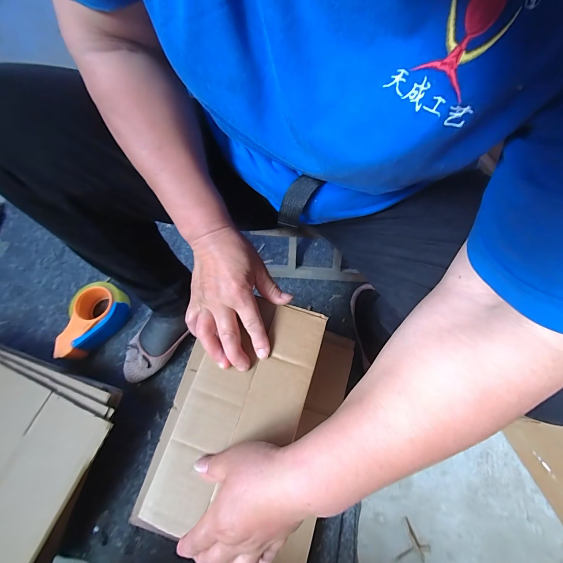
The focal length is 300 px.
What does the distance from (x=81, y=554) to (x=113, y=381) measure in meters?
0.28

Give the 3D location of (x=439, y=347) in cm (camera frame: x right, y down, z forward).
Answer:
(10.1, 4.2, 19.0)

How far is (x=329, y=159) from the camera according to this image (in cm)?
22.3

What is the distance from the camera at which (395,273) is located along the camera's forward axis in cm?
32.9

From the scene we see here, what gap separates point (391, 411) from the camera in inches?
7.74

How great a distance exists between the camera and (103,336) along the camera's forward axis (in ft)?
2.02

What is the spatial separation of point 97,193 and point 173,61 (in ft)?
0.53

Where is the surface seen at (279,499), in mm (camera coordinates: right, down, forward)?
(-2, 166, 225)

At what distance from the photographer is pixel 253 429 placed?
318 millimetres

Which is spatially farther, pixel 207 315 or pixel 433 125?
pixel 207 315

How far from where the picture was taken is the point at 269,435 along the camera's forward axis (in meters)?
0.32

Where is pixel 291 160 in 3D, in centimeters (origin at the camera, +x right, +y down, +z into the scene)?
(0.9, -10.3, 25.4)

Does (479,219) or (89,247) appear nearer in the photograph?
(479,219)

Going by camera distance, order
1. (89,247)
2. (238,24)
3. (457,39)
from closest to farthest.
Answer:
(457,39) → (238,24) → (89,247)

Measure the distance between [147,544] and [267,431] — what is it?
0.42 m

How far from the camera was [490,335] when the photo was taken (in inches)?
6.92

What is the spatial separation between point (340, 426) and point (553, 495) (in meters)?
0.56

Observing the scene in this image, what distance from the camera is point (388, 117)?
186 millimetres

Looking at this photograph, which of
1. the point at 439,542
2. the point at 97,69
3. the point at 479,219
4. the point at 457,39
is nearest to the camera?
the point at 457,39

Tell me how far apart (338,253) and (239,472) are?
1.609 feet

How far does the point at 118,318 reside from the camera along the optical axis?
2.037ft

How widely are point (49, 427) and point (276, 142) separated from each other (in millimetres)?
575

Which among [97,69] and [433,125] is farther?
[97,69]
